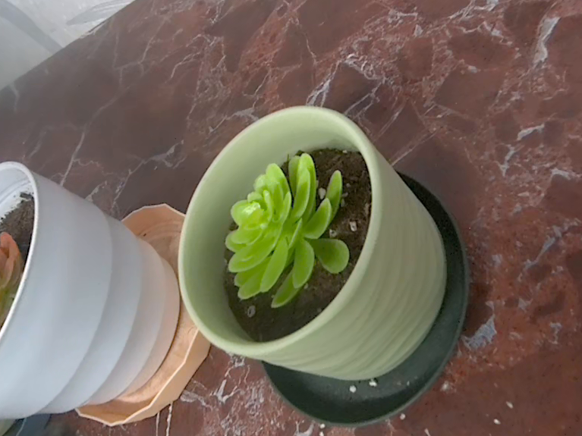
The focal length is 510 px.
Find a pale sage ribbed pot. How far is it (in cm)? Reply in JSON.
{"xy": [371, 327], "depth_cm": 20.6}
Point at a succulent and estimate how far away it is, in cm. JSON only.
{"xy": [275, 241], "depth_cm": 22.0}
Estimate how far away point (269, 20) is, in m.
0.429
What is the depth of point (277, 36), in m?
0.418
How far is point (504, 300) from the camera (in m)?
0.248
